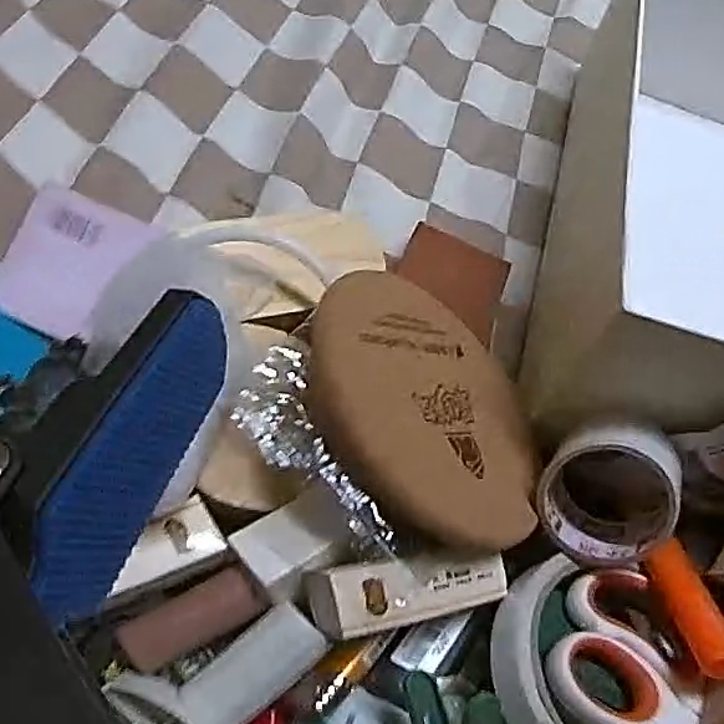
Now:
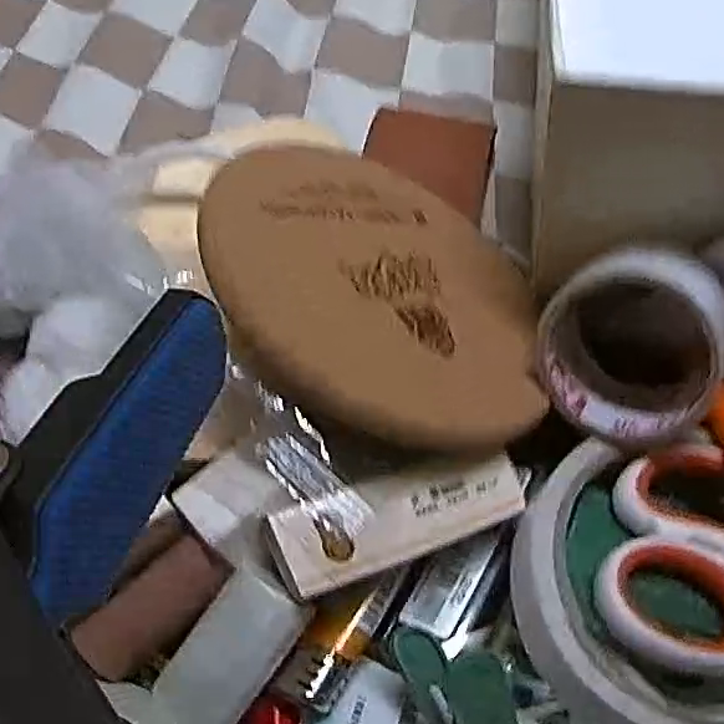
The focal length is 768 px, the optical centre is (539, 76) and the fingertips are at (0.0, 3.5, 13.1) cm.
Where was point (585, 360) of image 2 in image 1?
[563, 492]
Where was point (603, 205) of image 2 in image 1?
[613, 390]
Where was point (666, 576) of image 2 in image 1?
[594, 662]
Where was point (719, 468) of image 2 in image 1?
[644, 590]
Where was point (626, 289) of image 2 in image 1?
[611, 451]
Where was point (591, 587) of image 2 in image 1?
[545, 659]
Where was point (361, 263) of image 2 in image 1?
[425, 392]
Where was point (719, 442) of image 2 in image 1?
[646, 571]
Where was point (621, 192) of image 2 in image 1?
[629, 384]
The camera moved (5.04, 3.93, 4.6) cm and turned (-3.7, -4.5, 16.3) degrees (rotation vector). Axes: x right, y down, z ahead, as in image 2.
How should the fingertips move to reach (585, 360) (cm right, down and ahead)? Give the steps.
Match in image 1: (563, 492)
Lens distortion: too large to triangulate
Depth ≈ 18.7 cm
Right of the camera ≈ 1.2 cm
Down from the camera ≈ 7.3 cm
Offset = (right, down, depth) - fingertips = (1.2, 7.3, 18.7) - (0.0, 3.5, 13.1) = (1.2, 3.8, 5.6) cm
Would closing now pinch that exact spot? no
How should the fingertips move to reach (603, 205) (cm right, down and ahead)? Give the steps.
Match in image 1: (613, 390)
Lens distortion: too large to triangulate
Depth ≈ 18.2 cm
Right of the camera = (x - centre x) × depth / focal length = (603 - 539) × 18.2 / 768 = 1.5 cm
Down from the camera = (y - centre y) × depth / focal length = (205 - 76) × 18.2 / 768 = 3.1 cm
Offset = (right, down, depth) - fingertips = (1.5, 3.1, 18.2) - (0.0, 3.5, 13.1) = (1.5, -0.4, 5.1) cm
Would closing now pinch that exact spot? no
